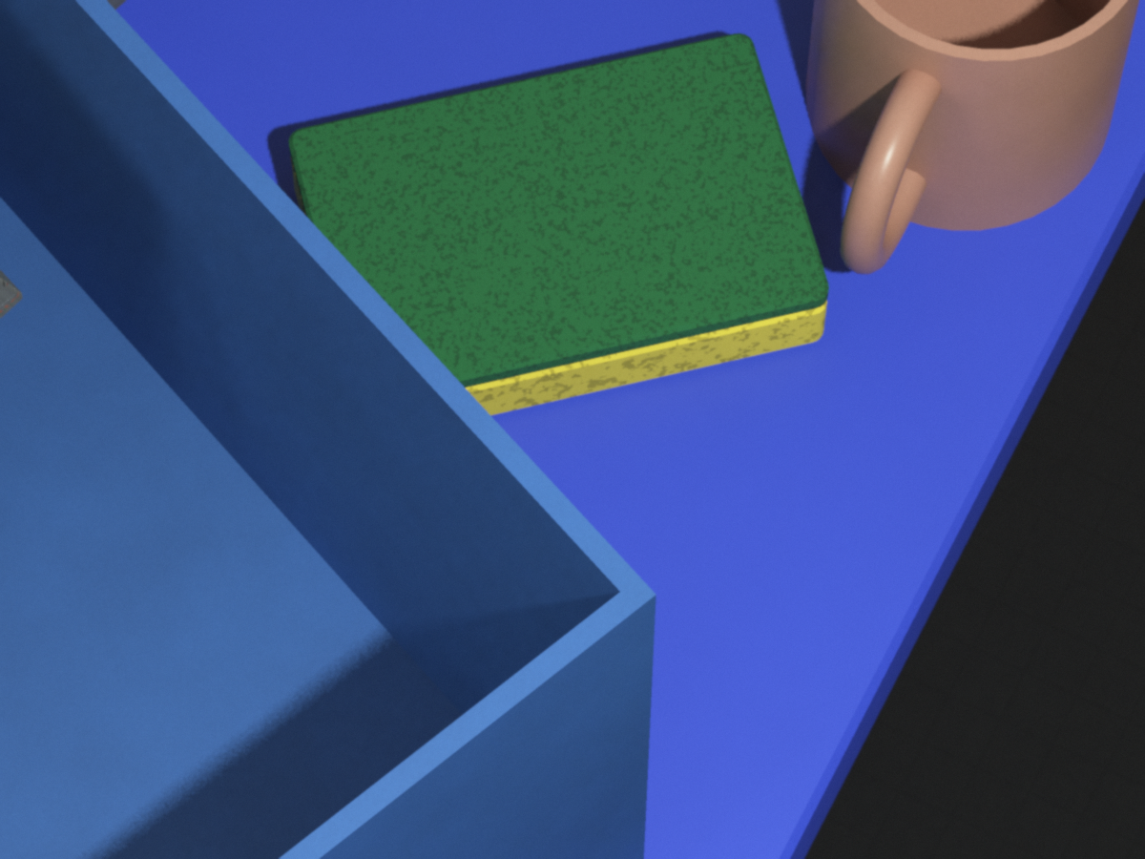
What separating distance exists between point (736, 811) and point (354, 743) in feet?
0.29

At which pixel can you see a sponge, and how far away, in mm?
[577,222], 997 mm

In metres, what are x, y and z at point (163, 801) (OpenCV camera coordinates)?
(-0.092, 0.084, 0.959)

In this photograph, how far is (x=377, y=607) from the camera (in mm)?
970

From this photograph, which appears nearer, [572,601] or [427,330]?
[572,601]

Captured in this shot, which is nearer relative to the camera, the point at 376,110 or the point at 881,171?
the point at 881,171

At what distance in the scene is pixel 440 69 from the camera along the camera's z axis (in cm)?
104.3

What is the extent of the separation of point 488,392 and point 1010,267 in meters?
0.13

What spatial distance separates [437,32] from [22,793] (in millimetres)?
220

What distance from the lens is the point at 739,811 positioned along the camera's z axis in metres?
0.96

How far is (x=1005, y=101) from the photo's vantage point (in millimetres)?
968

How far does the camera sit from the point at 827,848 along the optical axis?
1863 mm

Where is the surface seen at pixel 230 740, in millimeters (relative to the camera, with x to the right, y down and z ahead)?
(-78, 71, 965)

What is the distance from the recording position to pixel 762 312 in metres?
0.99

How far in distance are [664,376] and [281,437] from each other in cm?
10.9

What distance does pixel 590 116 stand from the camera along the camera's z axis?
100.9cm

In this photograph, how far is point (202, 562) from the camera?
984 millimetres

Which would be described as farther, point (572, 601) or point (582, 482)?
point (582, 482)
